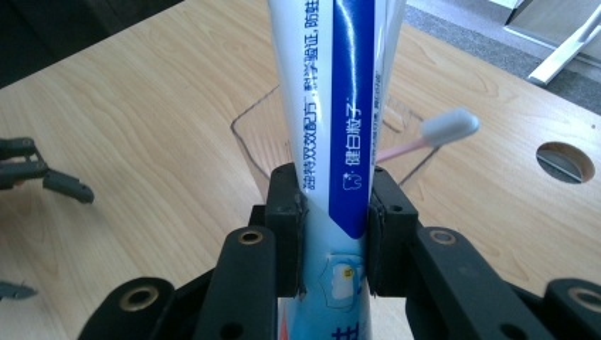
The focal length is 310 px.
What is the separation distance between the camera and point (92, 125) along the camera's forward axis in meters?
0.362

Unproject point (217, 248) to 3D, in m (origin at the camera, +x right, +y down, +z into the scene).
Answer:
(-0.073, 0.070, 0.273)

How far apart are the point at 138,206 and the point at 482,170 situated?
33.9cm

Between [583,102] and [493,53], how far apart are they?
362mm

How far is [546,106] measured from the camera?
0.339m

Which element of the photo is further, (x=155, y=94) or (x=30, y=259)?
(x=155, y=94)

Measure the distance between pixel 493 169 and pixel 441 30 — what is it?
130.3cm

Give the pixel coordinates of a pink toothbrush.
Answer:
(438, 132)

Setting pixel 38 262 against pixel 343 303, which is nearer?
pixel 343 303

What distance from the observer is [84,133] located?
35.6 cm

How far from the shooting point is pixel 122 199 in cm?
30.6

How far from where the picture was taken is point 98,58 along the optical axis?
1.409 feet

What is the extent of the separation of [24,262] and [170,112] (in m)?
0.200

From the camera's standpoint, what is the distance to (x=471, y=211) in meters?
0.278

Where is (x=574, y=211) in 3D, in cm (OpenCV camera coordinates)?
(24.6, 3.8, 27.3)

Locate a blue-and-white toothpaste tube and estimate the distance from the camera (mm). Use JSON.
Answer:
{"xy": [338, 128], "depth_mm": 74}

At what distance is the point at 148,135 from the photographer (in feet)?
1.142

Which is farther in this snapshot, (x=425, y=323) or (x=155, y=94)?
(x=155, y=94)

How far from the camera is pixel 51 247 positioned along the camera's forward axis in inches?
11.13

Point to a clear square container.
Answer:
(262,133)
